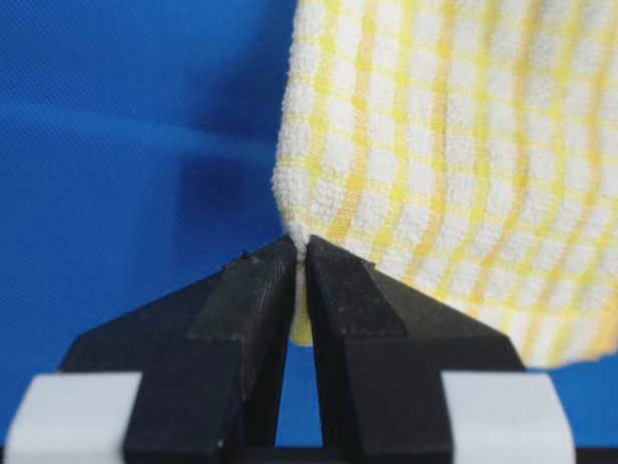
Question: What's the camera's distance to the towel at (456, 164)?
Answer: Depth: 18.9cm.

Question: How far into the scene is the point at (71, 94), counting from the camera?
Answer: I'd estimate 19.5cm.

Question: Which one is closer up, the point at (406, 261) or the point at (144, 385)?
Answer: The point at (144, 385) sits closer.

